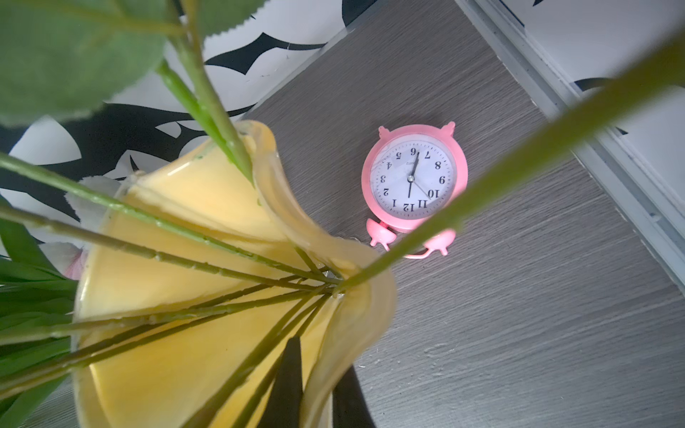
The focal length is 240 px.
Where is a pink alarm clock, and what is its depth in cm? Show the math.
Location: (415, 173)
Edge pixels: (362, 190), (466, 183)
Apparent span = sqrt((466 - 362)**2 + (190 - 183)**2) = 104 px
Real span ~ 10.2 cm
Depth = focal length * real span / apparent span = 240 * 10.2 / 104 = 23.5 cm
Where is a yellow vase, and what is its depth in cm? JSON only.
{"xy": [143, 284], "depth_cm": 12.1}
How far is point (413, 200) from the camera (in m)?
0.258
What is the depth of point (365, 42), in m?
0.338
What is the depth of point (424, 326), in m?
0.263
